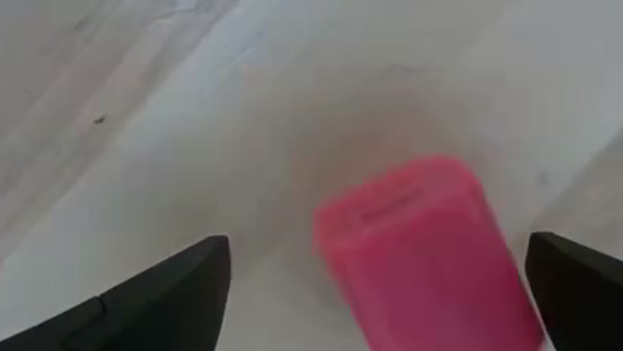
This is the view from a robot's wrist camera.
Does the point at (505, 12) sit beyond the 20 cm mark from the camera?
no
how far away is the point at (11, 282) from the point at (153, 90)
5.3 cm
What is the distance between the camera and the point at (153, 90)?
10.5 cm
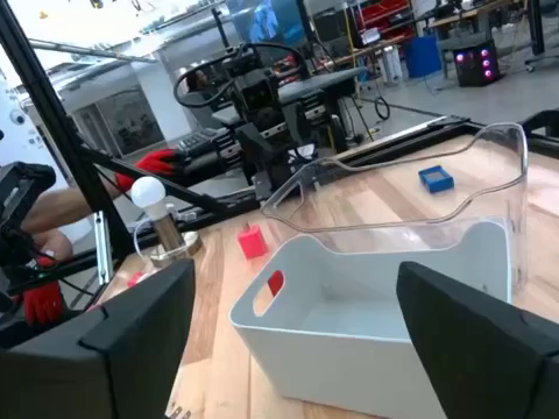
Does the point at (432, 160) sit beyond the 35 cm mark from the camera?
yes
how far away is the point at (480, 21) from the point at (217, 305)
525.7 cm
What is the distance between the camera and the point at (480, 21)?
451.0 cm
